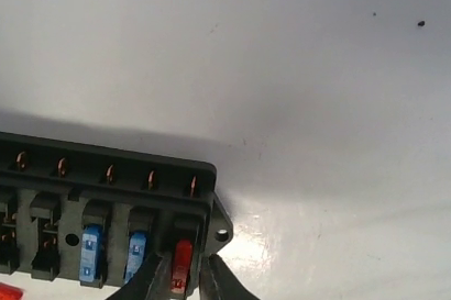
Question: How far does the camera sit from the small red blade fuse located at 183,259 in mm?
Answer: 149 mm

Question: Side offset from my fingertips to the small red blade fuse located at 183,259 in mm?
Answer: right 2 mm

